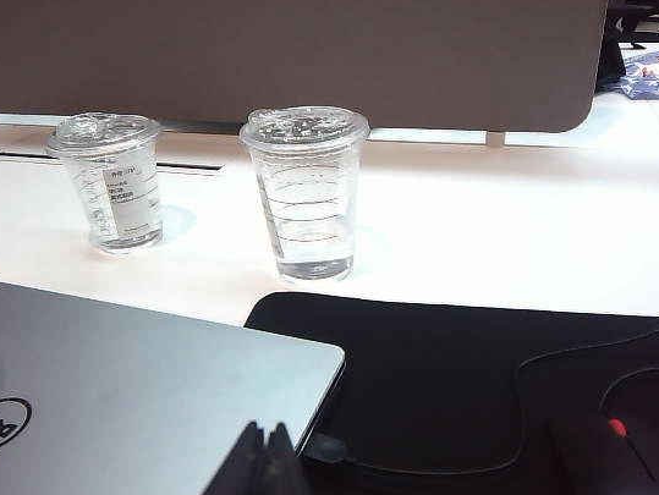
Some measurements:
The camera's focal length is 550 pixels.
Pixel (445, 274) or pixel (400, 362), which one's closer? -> pixel (400, 362)
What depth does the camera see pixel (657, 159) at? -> 0.628 m
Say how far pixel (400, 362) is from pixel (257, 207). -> 0.281 m
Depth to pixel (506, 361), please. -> 0.345 m
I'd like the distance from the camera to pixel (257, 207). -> 0.576 m
